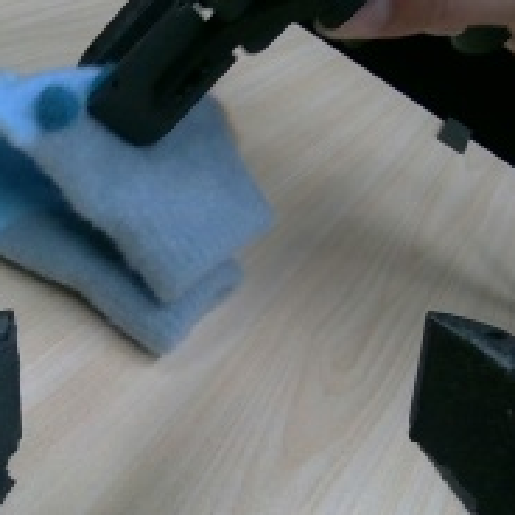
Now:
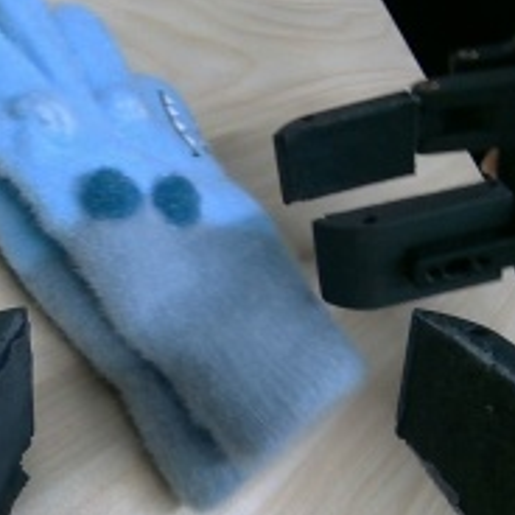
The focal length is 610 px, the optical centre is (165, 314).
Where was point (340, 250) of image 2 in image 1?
moved
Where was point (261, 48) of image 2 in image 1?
hidden
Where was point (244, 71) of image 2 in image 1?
hidden
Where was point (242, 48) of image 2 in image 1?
hidden
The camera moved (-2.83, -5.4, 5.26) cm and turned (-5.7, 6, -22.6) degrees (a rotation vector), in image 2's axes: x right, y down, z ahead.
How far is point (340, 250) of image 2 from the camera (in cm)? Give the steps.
Match in image 1: it moved, so can't triangulate
Estimated depth ≈ 13.3 cm
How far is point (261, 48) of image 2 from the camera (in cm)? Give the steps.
Match in image 1: hidden, so can't triangulate
Estimated depth ≈ 25.6 cm
